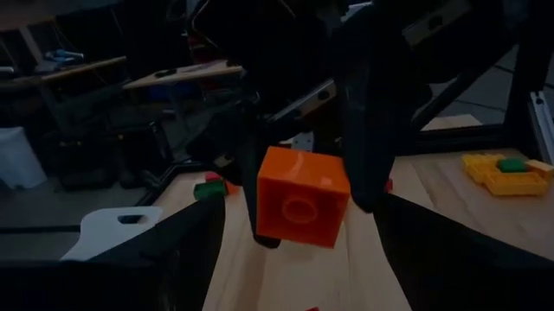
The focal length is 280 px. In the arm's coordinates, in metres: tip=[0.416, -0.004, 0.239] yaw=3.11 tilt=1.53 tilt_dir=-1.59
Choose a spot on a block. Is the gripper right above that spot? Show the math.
Block: at (303, 199)
Going straight down, the gripper lands at: (304, 206)
Gap right in the image ≈ -0.001 m
Gap up in the image ≈ -0.012 m (measured in the arm's xy plane; from this camera angle, the point appears above the landing spot)
Image right, in the arm's axes = (cos(yaw), sin(yaw)) = (cos(3.11), sin(3.11)) = (-1.000, 0.032)
Image up, in the arm's axes = (-sin(yaw), cos(yaw)) = (-0.032, -1.000)
Move = gap right × image right + gap up × image up = -0.001 × (-1.000, 0.032) + (-0.012) × (-0.032, -1.000) = (0.001, 0.012) m
Target = tip + move = (0.416, -0.004) + (0.001, 0.012) = (0.417, 0.008) m
Length of the move = √(0.001² + 0.012²) = 0.012 m
Lined up (within 0.02 m)? 0.012 < 0.02, so yes
